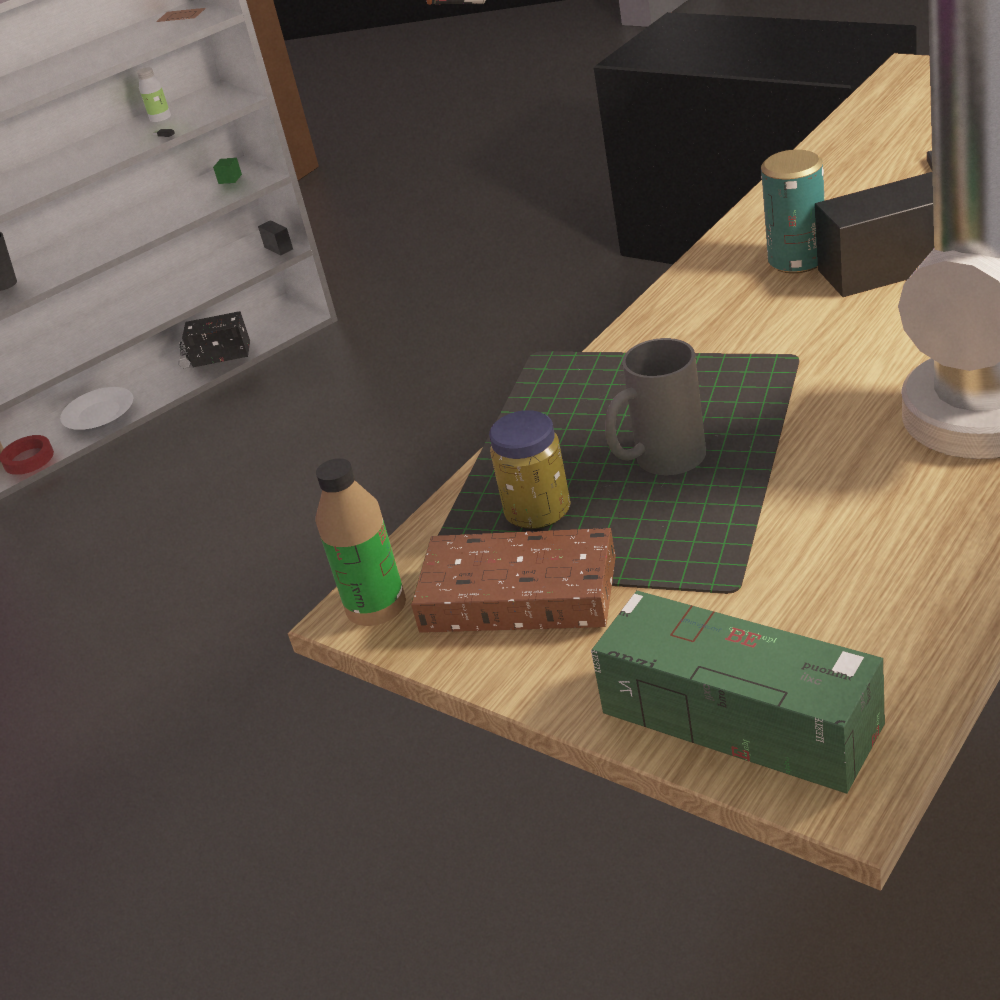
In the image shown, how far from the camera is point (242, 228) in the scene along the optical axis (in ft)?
10.18

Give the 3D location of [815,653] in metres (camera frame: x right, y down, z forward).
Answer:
(0.228, 0.111, 1.025)

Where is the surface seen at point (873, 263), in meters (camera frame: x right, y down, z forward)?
(0.399, -0.253, 1.516)

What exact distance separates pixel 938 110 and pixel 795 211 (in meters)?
0.41

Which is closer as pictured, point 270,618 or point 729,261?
point 729,261

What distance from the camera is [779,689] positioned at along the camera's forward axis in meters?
1.00

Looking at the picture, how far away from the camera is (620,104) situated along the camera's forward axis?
2.87m

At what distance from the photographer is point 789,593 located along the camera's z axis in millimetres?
1181

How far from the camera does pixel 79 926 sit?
1.91 meters

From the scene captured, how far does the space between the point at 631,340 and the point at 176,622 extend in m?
1.15

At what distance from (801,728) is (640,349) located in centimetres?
45.2

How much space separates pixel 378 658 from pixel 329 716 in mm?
960

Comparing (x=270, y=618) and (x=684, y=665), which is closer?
(x=684, y=665)

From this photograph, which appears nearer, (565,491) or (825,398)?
(565,491)

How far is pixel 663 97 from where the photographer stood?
110.36 inches

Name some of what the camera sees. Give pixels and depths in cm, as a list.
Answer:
- box (875,234): 149.7 cm
- jar (529,469): 125.8 cm

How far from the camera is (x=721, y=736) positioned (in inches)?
41.18

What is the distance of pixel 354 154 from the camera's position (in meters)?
3.84
